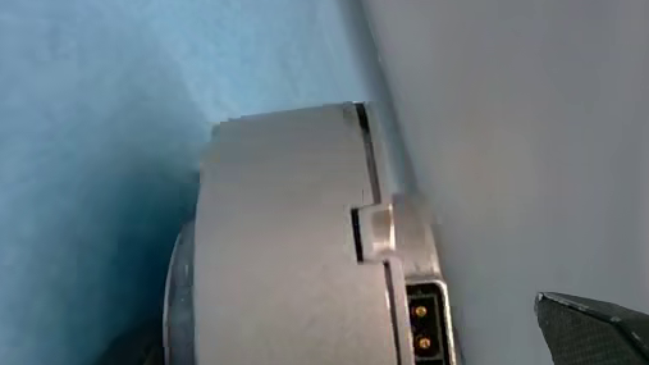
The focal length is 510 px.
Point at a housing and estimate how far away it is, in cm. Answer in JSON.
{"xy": [296, 336], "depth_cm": 7.0}
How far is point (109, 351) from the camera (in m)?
0.080
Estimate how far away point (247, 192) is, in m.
0.079
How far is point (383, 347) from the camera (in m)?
0.070
